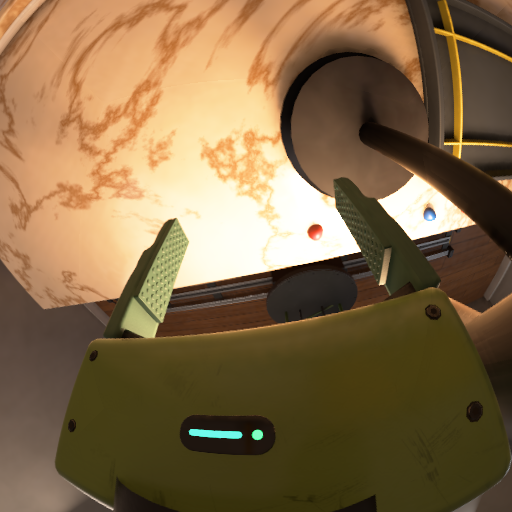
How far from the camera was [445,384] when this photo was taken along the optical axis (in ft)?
0.09

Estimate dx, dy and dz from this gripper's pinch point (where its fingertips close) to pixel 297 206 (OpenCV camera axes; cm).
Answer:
(4.8, -2.8, 10.8)

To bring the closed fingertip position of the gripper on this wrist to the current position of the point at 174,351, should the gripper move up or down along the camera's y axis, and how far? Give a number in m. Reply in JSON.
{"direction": "down", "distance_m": 0.052}

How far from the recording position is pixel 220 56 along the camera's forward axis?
0.15 meters

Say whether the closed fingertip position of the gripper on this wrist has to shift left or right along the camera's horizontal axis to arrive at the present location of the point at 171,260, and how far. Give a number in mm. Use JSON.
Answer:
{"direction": "left", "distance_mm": 50}

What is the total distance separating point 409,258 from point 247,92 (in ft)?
0.64

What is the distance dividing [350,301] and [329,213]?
101.6 centimetres

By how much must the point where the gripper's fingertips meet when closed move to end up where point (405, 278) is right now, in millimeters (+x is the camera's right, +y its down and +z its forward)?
(53, 37, -77)

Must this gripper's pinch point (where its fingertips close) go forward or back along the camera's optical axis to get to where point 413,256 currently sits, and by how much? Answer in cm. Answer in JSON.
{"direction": "back", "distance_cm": 7.7}

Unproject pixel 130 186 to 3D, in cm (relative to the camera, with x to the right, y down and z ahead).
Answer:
(-14.8, -8.2, 22.9)

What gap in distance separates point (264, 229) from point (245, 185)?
0.06 m

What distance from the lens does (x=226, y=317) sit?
5.389ft

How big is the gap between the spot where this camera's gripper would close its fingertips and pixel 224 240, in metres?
0.14

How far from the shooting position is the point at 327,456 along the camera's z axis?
0.083ft

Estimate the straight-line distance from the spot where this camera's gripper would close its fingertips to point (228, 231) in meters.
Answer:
0.13

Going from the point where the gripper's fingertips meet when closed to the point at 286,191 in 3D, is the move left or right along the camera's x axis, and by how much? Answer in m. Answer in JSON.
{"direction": "right", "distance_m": 0.034}

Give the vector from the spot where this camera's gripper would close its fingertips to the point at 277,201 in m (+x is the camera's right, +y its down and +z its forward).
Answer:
(0.025, -0.033, 0.104)

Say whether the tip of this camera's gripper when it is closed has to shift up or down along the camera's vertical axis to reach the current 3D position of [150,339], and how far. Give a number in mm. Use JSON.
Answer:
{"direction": "down", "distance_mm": 52}

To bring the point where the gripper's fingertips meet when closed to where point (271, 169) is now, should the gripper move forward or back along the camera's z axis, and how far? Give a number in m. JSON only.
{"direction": "forward", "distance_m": 0.080}

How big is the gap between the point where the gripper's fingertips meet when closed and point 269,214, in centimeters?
11.8
